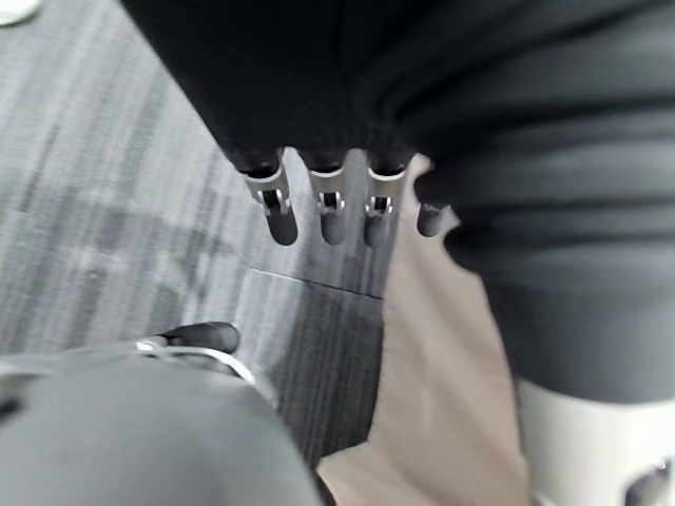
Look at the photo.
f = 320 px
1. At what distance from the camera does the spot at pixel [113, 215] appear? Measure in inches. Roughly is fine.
21 inches
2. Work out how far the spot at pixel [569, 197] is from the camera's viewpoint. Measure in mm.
52 millimeters
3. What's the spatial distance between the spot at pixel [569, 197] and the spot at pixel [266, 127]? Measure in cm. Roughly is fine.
7 centimeters
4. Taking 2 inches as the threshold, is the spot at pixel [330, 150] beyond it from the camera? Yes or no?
yes
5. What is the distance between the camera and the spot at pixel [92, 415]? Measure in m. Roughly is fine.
0.15 meters
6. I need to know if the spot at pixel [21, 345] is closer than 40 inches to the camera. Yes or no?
yes
